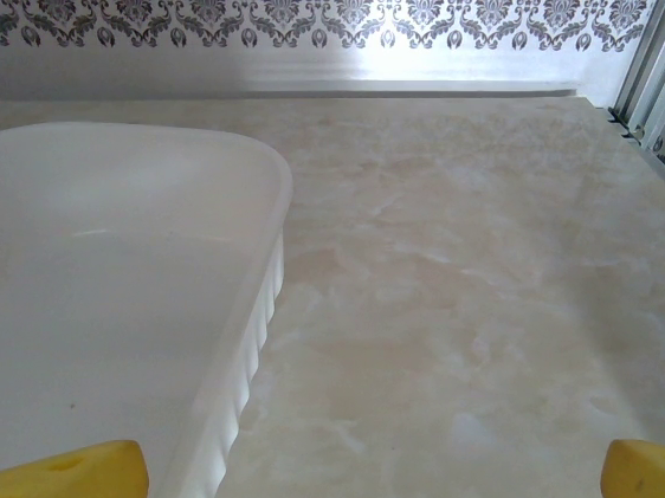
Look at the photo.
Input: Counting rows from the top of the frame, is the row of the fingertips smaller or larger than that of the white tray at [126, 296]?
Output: Larger.
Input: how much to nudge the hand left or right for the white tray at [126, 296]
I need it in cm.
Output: Left 12.5 centimetres.
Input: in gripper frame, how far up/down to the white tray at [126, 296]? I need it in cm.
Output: Down 3.2 centimetres.
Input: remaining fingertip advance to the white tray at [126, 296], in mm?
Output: 140 millimetres.
